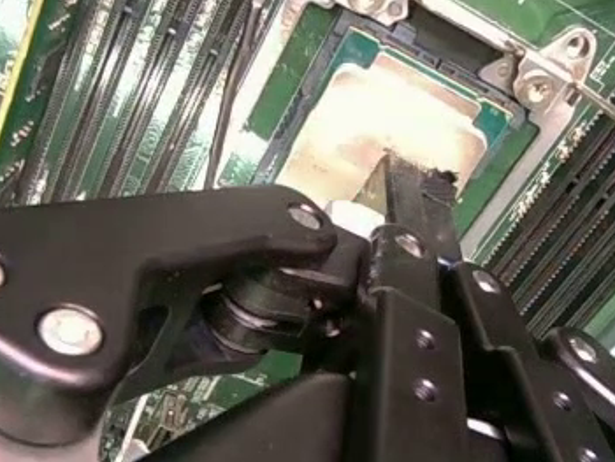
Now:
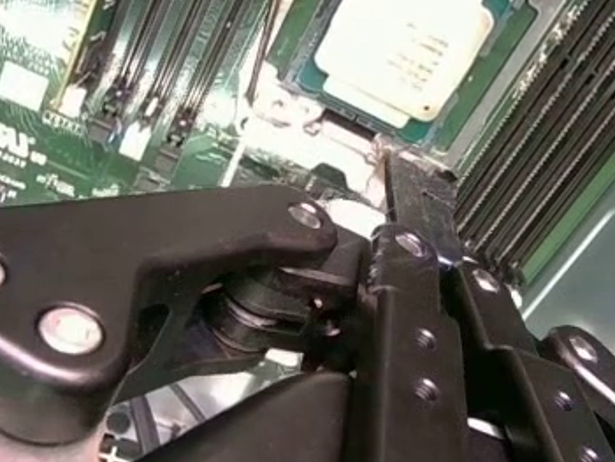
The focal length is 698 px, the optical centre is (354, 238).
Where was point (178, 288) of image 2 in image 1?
on the gripper
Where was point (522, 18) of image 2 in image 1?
[521, 137]
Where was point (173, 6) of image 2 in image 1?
[105, 125]
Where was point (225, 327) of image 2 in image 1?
on the gripper
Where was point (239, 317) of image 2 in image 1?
on the gripper
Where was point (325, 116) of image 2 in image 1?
hidden
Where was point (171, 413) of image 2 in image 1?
out of view
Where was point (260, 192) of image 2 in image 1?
on the gripper
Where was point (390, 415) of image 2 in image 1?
on the gripper
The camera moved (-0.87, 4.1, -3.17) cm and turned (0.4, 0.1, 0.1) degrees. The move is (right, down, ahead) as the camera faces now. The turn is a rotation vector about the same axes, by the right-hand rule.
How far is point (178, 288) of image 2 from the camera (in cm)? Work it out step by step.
In image 1: it moves with the camera, so can't triangulate
Depth by eye: about 9.3 cm
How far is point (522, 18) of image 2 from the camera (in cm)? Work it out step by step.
In image 1: (521, 137)
Lens distortion: small
Corrected for the turn = (521, 137) rotated by (-0.4, -0.1, -0.1) degrees = (519, 142)
Disparity in y = 142 - 18 = 124 px
Pixels from centre = 142 - 238 = -96 px
Depth = (focal length * move down - pixels from centre * move ahead) / disparity = (698 * 4.1 - (-96) * (-3.17)) / 124 = (2861.8 - 304.32) / 124 = 2557.48 / 124 = 20.6 cm
